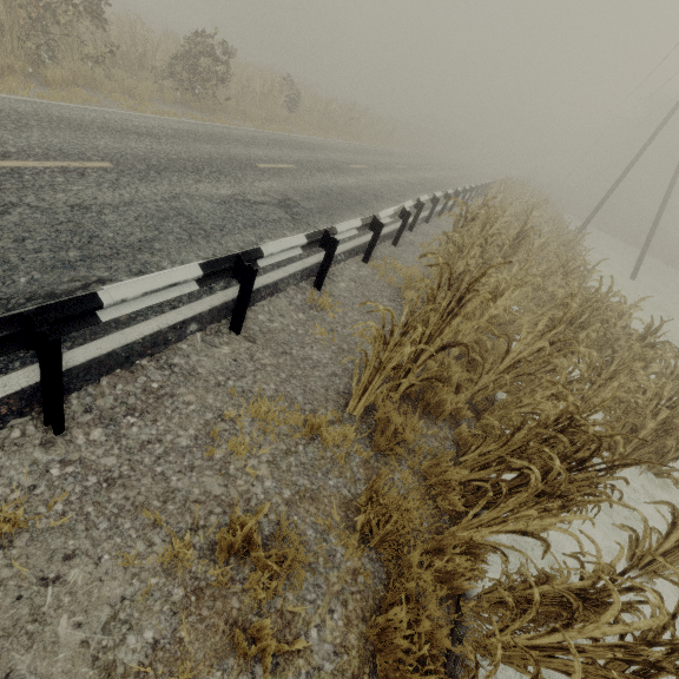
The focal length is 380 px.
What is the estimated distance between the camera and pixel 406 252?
938cm

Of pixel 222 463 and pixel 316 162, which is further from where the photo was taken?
pixel 316 162

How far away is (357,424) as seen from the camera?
3.95 m

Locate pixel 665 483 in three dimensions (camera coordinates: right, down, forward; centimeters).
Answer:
(545, 241, 634)

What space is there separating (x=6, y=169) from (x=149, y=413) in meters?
4.45

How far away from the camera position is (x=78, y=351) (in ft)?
10.9

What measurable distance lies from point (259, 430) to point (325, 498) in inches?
33.7

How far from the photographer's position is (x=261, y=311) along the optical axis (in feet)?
16.4

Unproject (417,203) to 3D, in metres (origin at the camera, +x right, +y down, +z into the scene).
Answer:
(2.23, -3.88, 10.59)

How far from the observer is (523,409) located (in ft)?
16.2

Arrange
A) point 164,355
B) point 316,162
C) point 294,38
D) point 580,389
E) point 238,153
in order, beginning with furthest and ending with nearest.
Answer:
point 294,38
point 316,162
point 238,153
point 580,389
point 164,355

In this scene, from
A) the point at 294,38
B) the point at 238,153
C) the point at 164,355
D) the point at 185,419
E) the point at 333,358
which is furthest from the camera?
the point at 294,38

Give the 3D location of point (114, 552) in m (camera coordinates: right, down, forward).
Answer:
(-1.34, 1.26, 2.30)

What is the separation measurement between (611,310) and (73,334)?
9.31 meters

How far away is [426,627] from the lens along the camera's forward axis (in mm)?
2285

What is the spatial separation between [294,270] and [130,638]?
4.80 m

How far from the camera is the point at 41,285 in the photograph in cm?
370

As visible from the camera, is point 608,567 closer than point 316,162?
Yes

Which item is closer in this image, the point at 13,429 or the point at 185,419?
the point at 13,429

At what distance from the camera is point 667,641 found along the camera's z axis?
2.35 metres

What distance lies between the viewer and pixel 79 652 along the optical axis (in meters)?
2.04

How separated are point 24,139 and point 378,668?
8.28 m
